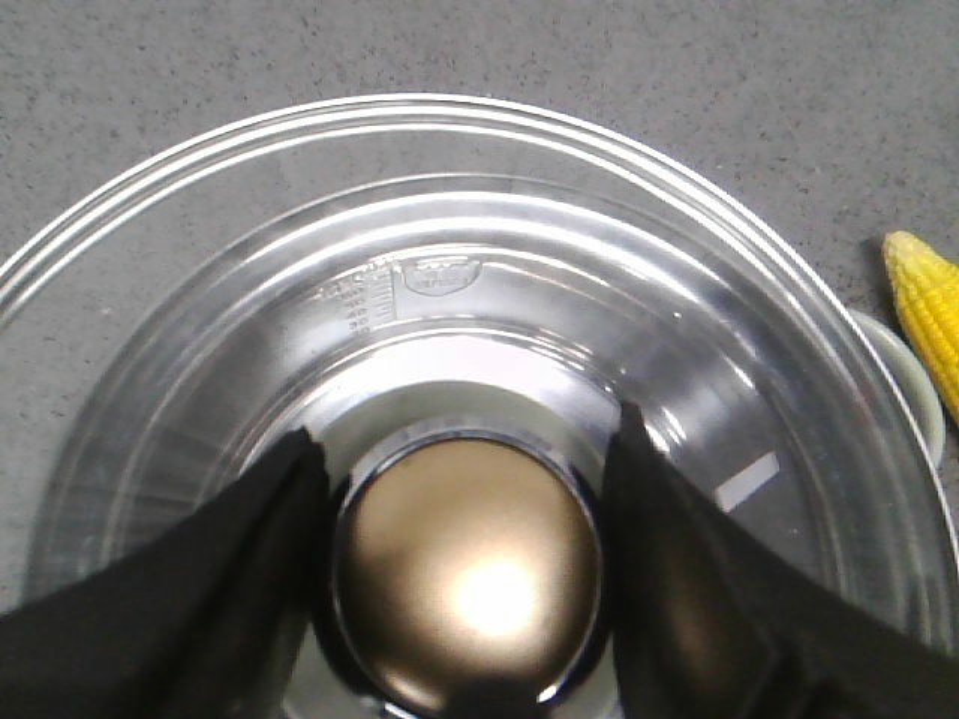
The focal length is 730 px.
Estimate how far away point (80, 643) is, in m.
0.063
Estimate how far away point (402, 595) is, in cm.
9.9
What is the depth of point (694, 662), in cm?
8.4
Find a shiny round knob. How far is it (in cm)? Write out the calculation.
Location: (468, 575)
Edges: (335, 594), (600, 553)
Size in pixels = sqrt((600 - 335)^2 + (594 - 553)^2) = 268 px
Actual size: about 3.7 cm
Distance = focal length * actual size / size in pixels = 730 * 3.7 / 268 = 10.1 cm
